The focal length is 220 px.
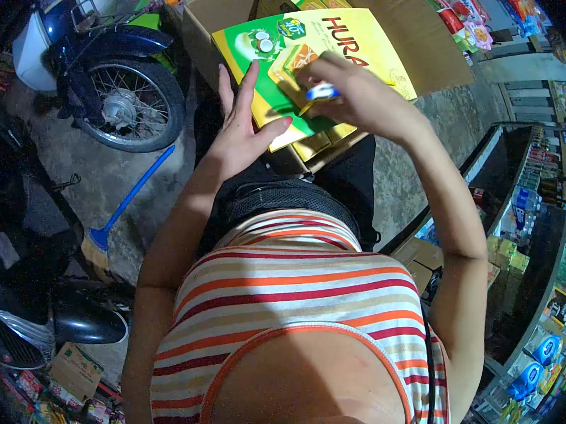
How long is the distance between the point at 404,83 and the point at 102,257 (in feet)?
4.696

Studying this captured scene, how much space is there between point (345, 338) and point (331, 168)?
0.416 metres

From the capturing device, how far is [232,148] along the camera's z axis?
240 millimetres

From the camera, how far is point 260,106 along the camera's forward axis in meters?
0.259

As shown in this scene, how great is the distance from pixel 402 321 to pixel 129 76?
2.875 ft

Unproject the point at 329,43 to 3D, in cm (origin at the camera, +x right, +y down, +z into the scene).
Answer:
(7.3, -26.4, 26.0)

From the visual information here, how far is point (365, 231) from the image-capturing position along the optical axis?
50.3 cm

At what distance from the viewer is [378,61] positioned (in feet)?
0.906

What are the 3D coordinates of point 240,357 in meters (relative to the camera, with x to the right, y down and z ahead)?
(-0.031, 0.106, 0.131)

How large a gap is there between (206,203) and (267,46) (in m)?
0.237

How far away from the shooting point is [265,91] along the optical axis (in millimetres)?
257

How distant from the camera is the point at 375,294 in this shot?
16.8 cm

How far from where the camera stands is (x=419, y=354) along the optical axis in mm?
132

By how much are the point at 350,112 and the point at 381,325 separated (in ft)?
0.678

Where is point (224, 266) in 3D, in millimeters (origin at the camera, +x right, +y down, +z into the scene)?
(-49, 46, 176)

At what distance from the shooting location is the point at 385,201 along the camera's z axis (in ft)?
3.739

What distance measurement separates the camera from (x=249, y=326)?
0.492 feet

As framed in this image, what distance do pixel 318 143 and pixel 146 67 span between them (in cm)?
60.0
